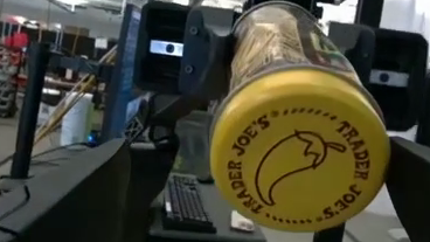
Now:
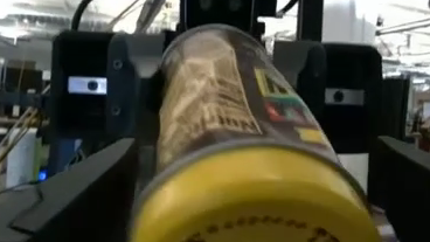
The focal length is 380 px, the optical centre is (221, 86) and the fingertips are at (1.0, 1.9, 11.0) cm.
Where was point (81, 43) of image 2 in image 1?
[164, 11]
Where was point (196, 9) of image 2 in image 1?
out of view
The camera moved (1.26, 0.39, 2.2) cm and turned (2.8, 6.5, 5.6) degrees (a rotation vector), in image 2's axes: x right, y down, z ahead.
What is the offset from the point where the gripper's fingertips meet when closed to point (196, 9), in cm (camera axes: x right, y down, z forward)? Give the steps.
Match in image 1: out of view, so can't triangulate
Depth ≈ 23.0 cm
Right of the camera = (x − centre x) × depth ÷ focal length = (196 − 221) × 23.0 ÷ 380 = -1.5 cm
Down from the camera = (y − centre y) × depth ÷ focal length = (9 − 86) × 23.0 ÷ 380 = -4.7 cm
Offset = (right, down, depth) − fingertips = (-1.5, -4.7, 23.0) − (1.0, 1.9, 11.0) = (-2.5, -6.6, 12.0) cm
Between the fingers? no
